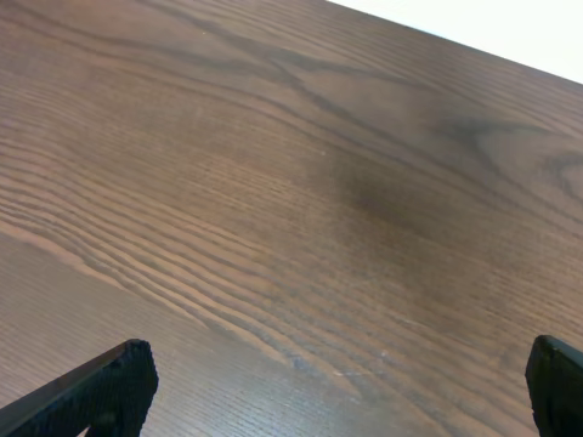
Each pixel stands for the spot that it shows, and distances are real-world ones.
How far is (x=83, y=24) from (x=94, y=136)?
0.140m

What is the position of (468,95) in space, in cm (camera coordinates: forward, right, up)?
(37.3, 17.5, 12.2)

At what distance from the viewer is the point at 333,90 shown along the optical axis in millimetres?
389

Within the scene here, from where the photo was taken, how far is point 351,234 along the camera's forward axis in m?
0.343

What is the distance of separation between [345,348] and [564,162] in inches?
10.41

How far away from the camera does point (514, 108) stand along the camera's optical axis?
14.31 inches

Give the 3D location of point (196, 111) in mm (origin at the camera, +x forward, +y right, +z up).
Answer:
(398, -92, 105)

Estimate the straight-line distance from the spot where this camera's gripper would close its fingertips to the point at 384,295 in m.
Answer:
0.242

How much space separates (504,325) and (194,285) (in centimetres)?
26.0

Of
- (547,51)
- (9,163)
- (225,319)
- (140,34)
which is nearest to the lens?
(225,319)

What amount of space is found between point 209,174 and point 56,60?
216mm

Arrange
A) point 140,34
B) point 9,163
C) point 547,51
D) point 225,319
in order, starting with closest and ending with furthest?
point 225,319 → point 547,51 → point 9,163 → point 140,34

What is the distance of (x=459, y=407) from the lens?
29.2 cm

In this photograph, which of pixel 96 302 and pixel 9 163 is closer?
pixel 96 302

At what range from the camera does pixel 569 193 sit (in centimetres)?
33.2

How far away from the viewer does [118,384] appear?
0.086 metres

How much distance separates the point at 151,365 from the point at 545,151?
1.250 feet

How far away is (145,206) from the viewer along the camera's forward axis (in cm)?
37.2

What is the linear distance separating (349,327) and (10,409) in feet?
0.902

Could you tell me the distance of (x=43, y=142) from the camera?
405 millimetres

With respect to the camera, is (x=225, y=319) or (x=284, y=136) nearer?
(x=225, y=319)

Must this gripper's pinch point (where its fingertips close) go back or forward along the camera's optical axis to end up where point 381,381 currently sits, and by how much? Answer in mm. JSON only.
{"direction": "forward", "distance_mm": 210}

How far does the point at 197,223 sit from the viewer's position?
361mm

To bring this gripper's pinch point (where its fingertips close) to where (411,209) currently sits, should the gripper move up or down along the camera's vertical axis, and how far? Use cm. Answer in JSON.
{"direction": "up", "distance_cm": 4.2}

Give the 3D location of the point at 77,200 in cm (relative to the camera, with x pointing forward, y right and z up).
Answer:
(38.1, -19.5, 1.6)

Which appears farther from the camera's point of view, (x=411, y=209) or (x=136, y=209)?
(x=136, y=209)

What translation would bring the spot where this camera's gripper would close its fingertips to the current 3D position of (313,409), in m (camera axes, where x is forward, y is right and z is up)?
(0.210, 0.009, -0.115)
